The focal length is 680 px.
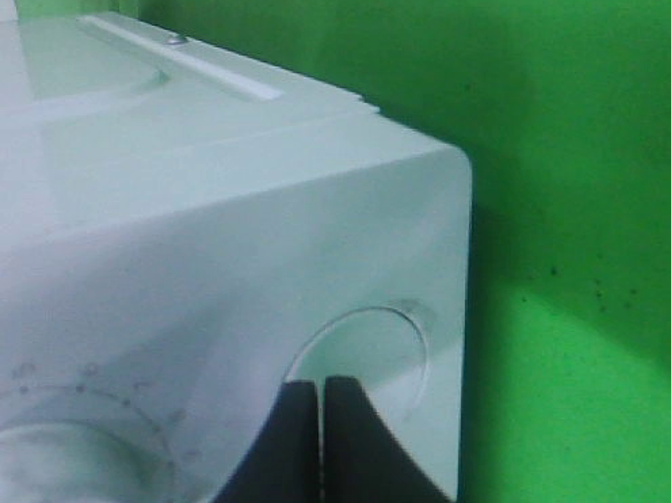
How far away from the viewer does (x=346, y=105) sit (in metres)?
0.16

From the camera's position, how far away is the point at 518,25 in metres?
0.13

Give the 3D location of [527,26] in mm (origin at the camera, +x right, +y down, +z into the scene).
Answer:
(36, -43, 131)

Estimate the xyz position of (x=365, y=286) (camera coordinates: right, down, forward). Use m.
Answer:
(0.006, 0.007, 0.127)

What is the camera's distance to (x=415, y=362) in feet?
0.46

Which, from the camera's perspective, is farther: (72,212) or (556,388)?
(556,388)

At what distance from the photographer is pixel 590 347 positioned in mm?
135

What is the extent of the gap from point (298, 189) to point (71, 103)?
0.07 meters

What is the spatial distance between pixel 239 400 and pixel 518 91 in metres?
0.08

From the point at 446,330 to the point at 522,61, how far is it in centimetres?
5.5

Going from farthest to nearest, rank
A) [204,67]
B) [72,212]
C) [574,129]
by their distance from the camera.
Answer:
[204,67], [574,129], [72,212]

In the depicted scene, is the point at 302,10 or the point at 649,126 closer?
the point at 649,126

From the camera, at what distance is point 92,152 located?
12.7 cm

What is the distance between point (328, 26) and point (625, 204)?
0.337 feet

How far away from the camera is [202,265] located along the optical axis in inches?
4.26

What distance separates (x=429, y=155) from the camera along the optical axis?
12.5cm

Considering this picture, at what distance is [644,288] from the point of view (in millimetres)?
122

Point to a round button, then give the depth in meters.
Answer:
(361, 357), 0.133 meters
